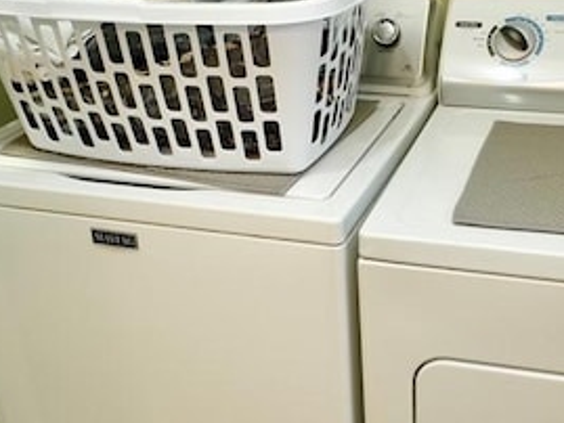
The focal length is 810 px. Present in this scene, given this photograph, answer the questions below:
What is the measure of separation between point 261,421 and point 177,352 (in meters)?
0.17

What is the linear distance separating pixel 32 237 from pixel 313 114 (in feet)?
1.51

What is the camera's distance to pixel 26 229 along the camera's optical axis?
1.28 metres

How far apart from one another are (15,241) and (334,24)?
579 millimetres

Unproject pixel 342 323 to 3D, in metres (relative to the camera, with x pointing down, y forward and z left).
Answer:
(0.16, 1.12, -0.09)

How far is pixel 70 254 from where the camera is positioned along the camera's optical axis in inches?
50.0

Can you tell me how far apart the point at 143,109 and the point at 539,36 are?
2.31 feet

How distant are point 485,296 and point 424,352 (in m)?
0.13

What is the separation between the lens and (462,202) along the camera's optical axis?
110 centimetres

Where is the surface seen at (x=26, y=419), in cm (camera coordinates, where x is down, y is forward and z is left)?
(37, 150, 44)

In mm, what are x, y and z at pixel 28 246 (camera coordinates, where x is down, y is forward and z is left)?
(55, 1298, 371)

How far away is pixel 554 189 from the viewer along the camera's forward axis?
112 centimetres

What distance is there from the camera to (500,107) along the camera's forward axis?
1443mm

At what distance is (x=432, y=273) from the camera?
40.7 inches

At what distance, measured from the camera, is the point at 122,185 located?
124 centimetres

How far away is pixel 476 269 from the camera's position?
1006 mm

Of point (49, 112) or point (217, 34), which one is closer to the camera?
point (217, 34)

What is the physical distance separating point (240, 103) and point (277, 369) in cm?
39

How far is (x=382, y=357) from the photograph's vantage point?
1129 mm

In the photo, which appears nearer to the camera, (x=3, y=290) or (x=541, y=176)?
(x=541, y=176)

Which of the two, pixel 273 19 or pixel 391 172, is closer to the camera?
pixel 273 19
